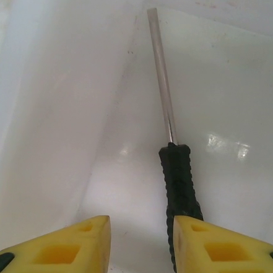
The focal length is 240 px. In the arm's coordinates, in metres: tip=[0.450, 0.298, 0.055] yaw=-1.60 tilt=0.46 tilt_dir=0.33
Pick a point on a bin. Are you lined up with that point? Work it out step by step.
Bin: pixel (54, 108)
Spot straight below the gripper: (154, 199)
Gap right in the image ≈ -0.057 m
Gap up in the image ≈ 0.050 m
Image right, in the arm's axes = (cos(yaw), sin(yaw)) = (cos(-1.60), sin(-1.60)) = (-0.029, -1.000)
Image up, in the arm's axes = (-sin(yaw), cos(yaw)) = (1.000, -0.029)
Move = gap right · image right + gap up · image up = -0.057 · (-0.029, -1.000) + 0.050 · (1.000, -0.029) = (0.052, 0.056) m
New position = tip + move = (0.450, 0.298) + (0.052, 0.056) = (0.502, 0.354) m
Distance to move = √(0.052² + 0.056²) = 0.076 m
Lined up (within 0.02 m)? 0.076 ≥ 0.02, so no
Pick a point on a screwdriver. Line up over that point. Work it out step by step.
Screwdriver: pixel (177, 170)
Spot straight below the gripper: (154, 199)
Gap right in the image ≈ 0.013 m
Gap up in the image ≈ 0.018 m
Image right, in the arm's axes = (cos(yaw), sin(yaw)) = (cos(-1.60), sin(-1.60)) = (-0.029, -1.000)
Image up, in the arm's axes = (-sin(yaw), cos(yaw)) = (1.000, -0.029)
Move = gap right · image right + gap up · image up = 0.013 · (-0.029, -1.000) + 0.018 · (1.000, -0.029) = (0.018, -0.014) m
New position = tip + move = (0.450, 0.298) + (0.018, -0.014) = (0.468, 0.284) m
Distance to move = √(0.018² + (-0.014)²) = 0.023 m
Already lined up (within 0.02 m)? 0.023 ≥ 0.02, so no
